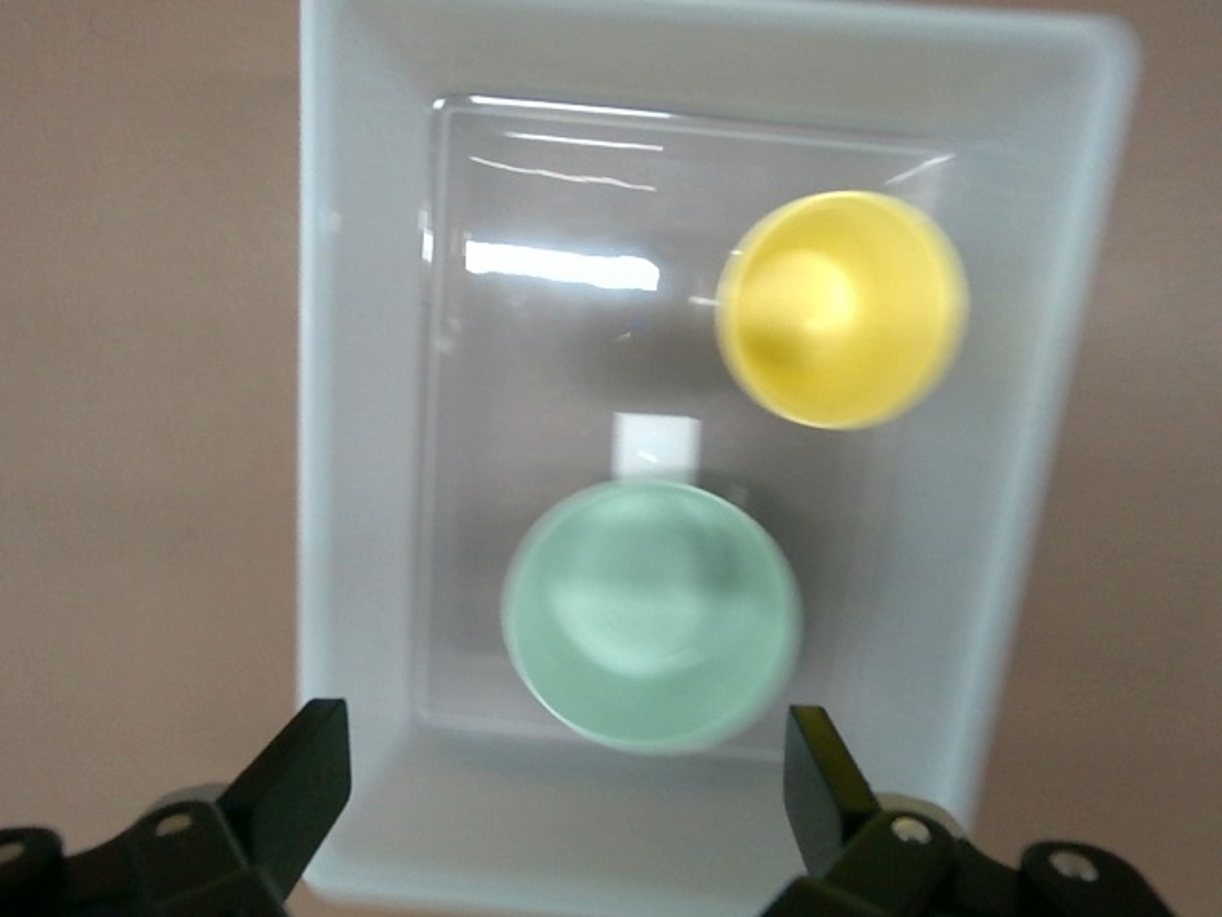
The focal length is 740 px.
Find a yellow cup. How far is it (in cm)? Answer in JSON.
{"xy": [842, 291], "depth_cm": 31.5}
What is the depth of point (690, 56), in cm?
25.1
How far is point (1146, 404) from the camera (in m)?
0.32
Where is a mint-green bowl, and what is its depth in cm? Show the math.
Position in the image: (652, 612)
Endpoints: (503, 618), (799, 618)
Size in the image = 799 - 503 = 296 px
Real size ~ 13.8 cm
Depth = focal length * real size / size in the image = 740 * 13.8 / 296 = 34.5 cm
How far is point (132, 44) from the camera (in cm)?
31.3
